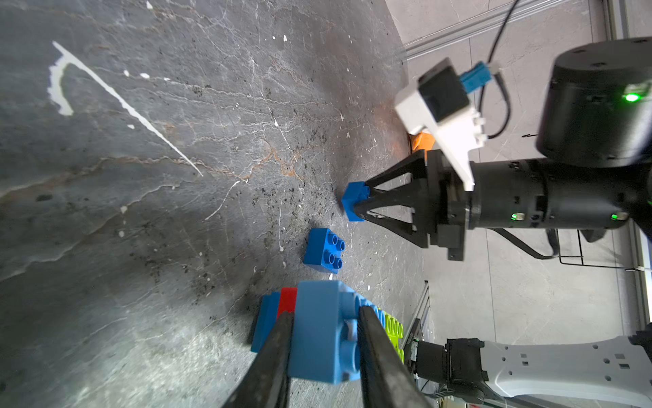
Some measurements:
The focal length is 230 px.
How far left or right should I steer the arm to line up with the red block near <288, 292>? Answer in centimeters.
2 centimeters left
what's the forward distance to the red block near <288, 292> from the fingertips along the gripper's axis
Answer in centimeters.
roughly 3 centimeters
